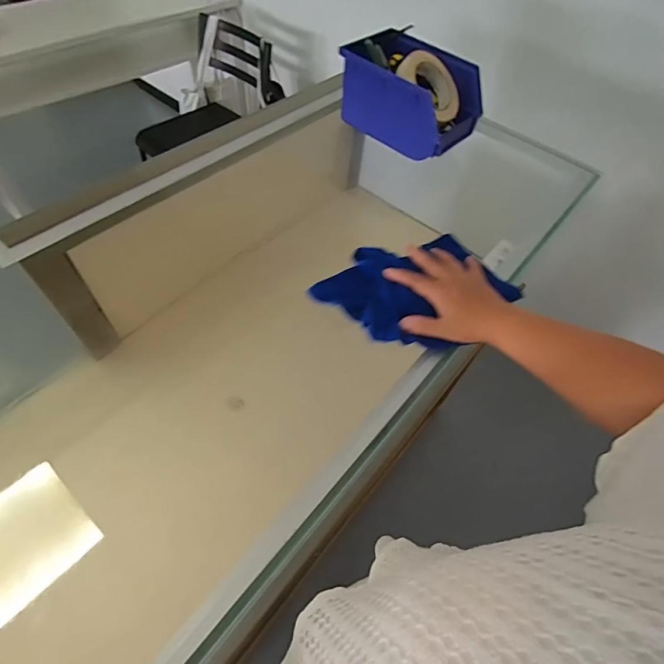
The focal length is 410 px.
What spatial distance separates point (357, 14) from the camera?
1.477 m

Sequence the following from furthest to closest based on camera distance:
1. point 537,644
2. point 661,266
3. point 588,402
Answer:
point 661,266 → point 588,402 → point 537,644

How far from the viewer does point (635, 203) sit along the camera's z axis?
39.65 inches

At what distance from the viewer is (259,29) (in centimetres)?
163.5

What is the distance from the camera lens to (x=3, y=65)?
1.380 m

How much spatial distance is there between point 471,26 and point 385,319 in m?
1.341

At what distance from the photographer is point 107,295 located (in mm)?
735

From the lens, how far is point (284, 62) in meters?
1.686

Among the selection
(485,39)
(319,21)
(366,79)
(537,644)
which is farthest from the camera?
(319,21)

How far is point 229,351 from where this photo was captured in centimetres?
85.5

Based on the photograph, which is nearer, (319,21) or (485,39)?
(485,39)

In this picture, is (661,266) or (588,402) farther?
(661,266)

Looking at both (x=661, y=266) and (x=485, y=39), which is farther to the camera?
(x=485, y=39)

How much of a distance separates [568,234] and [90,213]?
122.5 cm

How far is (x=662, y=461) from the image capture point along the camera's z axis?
29.5cm

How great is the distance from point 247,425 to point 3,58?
1.562 meters

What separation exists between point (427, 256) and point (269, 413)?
494mm

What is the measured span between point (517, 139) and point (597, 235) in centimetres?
55.6

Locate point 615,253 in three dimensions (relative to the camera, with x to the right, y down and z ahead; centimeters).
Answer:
(79.3, -22.0, 113.3)

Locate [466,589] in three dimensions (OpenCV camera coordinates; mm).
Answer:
(73, 139, 218)

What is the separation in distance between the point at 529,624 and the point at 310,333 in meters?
0.728

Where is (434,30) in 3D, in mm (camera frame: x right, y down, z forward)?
(349, -1030, 1383)

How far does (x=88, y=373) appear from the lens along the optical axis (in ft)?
2.305
